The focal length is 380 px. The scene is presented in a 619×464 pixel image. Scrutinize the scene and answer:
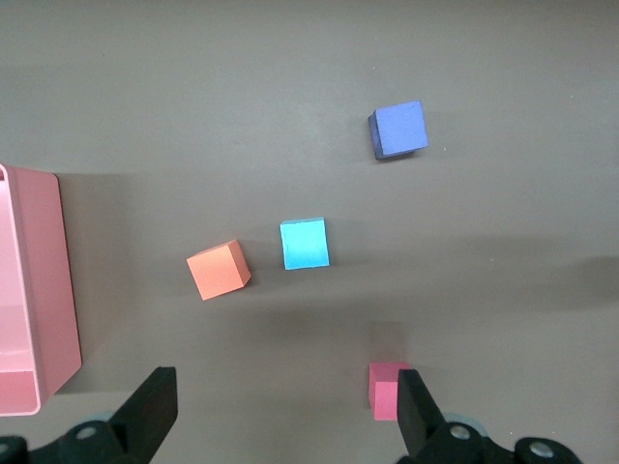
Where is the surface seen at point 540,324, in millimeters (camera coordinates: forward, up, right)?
(569, -135, 348)

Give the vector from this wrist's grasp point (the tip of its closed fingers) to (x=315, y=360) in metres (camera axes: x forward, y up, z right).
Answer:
(0.412, -0.128, 0.015)

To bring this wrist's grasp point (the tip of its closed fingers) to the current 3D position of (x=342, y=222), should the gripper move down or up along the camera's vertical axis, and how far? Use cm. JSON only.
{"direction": "up", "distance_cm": 8.2}

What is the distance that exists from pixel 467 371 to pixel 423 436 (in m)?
0.529

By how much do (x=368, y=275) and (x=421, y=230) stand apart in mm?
103

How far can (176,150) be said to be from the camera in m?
0.534

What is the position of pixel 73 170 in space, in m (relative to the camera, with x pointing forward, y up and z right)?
(0.538, 0.095, -0.345)

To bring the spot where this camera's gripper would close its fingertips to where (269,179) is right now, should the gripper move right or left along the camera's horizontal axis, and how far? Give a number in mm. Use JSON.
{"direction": "left", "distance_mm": 52}

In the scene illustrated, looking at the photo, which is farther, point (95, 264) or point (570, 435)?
point (570, 435)

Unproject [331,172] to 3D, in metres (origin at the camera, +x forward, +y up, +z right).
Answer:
(0.538, 0.091, 0.027)

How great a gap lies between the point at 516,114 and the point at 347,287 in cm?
34.6

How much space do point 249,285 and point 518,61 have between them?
499 mm

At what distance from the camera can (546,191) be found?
542 millimetres

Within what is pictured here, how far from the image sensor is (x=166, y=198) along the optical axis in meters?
0.543

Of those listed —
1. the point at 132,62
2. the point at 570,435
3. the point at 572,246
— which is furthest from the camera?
the point at 570,435

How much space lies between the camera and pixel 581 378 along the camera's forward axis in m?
0.581

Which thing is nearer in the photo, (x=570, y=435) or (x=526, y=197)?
(x=526, y=197)

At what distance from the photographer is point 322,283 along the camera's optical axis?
560 millimetres

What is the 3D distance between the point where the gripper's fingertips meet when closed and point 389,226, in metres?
0.410

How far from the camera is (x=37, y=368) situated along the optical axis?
1.534ft

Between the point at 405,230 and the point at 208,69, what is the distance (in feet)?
1.186

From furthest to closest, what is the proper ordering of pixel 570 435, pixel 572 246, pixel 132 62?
pixel 570 435 > pixel 572 246 > pixel 132 62

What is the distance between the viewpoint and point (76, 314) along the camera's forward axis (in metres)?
0.566

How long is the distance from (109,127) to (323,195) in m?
0.320

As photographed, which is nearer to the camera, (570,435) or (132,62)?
(132,62)

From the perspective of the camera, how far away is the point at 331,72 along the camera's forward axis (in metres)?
0.520

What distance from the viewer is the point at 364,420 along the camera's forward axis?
1.934ft
